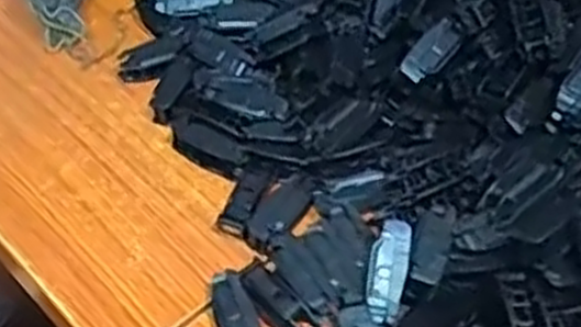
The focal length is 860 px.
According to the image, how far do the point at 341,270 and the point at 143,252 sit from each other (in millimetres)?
103

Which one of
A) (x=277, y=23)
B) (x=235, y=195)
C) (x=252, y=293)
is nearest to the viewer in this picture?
(x=252, y=293)

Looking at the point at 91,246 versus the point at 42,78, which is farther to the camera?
the point at 42,78

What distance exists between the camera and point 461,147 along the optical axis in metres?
0.45

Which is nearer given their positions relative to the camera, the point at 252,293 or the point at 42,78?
the point at 252,293

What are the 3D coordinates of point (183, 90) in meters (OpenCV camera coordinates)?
(-0.063, -0.043, 0.503)

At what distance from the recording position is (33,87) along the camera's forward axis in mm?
510

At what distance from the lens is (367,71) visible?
0.47m

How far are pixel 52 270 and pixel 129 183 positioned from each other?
6.7 cm

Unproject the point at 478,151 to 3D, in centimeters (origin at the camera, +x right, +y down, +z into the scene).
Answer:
(9.3, -0.6, 44.5)

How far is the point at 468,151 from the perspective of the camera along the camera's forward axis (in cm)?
44.5

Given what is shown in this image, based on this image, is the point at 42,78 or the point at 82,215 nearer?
the point at 82,215

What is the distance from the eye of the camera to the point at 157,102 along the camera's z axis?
495 mm

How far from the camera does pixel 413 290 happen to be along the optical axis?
408 millimetres

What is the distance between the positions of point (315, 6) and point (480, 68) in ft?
0.34

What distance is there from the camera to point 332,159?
45.5 centimetres

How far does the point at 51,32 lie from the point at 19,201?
4.84 inches

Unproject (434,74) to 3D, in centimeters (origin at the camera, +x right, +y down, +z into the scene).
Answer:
(7.3, -4.6, 45.2)

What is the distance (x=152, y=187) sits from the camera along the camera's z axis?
474 millimetres

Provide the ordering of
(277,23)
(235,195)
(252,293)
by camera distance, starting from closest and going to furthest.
(252,293) → (235,195) → (277,23)

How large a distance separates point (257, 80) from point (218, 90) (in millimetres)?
24

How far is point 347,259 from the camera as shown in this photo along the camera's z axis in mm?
435

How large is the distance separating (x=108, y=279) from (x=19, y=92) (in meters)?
0.14
